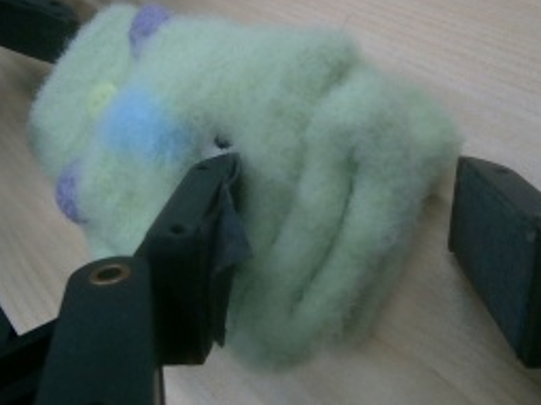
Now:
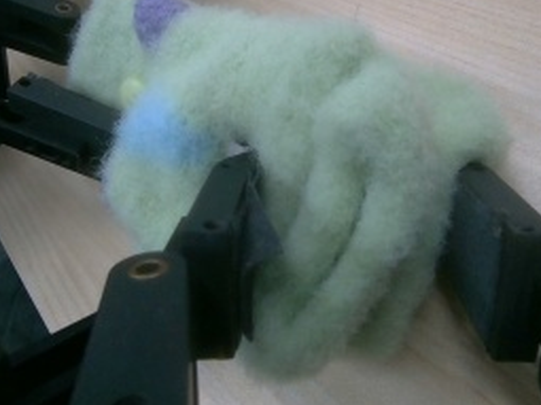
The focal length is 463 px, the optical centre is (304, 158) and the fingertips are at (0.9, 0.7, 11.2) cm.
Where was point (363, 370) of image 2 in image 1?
[338, 355]
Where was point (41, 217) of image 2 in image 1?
[6, 219]
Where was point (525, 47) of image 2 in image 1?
[474, 54]
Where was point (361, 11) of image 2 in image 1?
[325, 18]
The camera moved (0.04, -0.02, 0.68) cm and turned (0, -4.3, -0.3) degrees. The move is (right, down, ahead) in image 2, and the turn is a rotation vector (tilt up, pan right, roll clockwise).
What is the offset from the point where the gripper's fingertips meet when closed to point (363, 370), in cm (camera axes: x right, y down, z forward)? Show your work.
Match in image 1: (338, 355)
Lens distortion: small
Corrected for the turn = (338, 355) rotated by (0, 4.3, 0.3) degrees = (372, 357)
Shift in y = 357 - 370 = -13 px
Pixels from centre = 357 - 158 = 199 px
Depth = (focal length * move down - pixels from centre * move ahead) / shift = (463 * (-0.02) - 199 * 0.68) / (-13) = (-9.26 - 135.32) / (-13) = -144.58 / (-13) = 11.1 cm
Right of the camera = (x - centre x) * depth / focal length = (363 - 304) * 11.1 / 463 = 1.4 cm
Down from the camera = (y - centre y) * depth / focal length = (370 - 158) * 11.1 / 463 = 5.1 cm
From the fingertips = (right, down, depth) - fingertips = (1.4, 5.1, 11.1) - (0.9, 0.7, 11.2) = (0.5, 4.4, -0.1) cm
Between the fingers? no
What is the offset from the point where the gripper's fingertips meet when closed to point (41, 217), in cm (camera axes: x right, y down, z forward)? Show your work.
Match in image 1: (6, 219)
Lens distortion: small, but there's too little parallax to triangulate reliably
Depth by eye: about 17.9 cm
Right of the camera = (x - centre x) * depth / focal length = (41 - 304) * 17.9 / 463 = -10.2 cm
Down from the camera = (y - centre y) * depth / focal length = (217 - 158) * 17.9 / 463 = 2.3 cm
From the fingertips = (right, down, depth) - fingertips = (-10.2, 2.3, 17.9) - (0.9, 0.7, 11.2) = (-11.1, 1.6, 6.7) cm
Between the fingers? no
